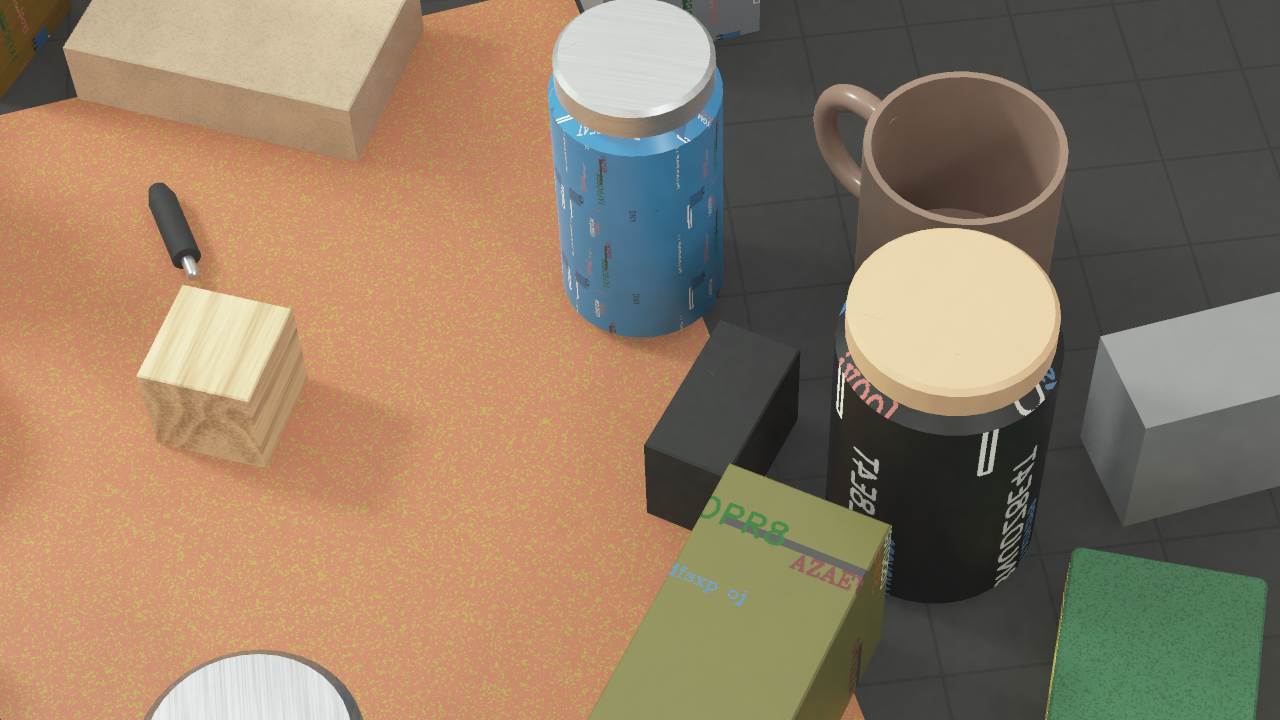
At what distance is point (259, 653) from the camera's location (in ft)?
2.658

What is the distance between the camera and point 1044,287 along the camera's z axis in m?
0.859

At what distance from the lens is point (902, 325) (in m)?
0.851

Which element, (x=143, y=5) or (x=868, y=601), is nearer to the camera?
(x=868, y=601)

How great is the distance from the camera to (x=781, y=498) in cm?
87.7

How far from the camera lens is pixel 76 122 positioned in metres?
1.098

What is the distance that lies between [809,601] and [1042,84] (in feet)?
1.112

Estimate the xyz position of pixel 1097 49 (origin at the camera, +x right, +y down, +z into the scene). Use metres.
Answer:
(0.202, -0.137, 1.109)

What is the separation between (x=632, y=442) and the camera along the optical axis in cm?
98.9

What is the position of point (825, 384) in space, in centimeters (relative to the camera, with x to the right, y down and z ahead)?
(7.4, 1.0, 100.4)

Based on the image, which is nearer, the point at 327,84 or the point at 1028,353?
the point at 1028,353

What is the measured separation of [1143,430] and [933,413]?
0.352ft

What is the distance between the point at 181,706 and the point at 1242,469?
40.9cm

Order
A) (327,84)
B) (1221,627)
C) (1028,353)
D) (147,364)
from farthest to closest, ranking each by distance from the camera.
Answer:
(327,84), (147,364), (1221,627), (1028,353)

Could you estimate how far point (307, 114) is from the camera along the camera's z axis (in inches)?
41.84

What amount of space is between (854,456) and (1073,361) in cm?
15.8

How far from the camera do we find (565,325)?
1.024 metres
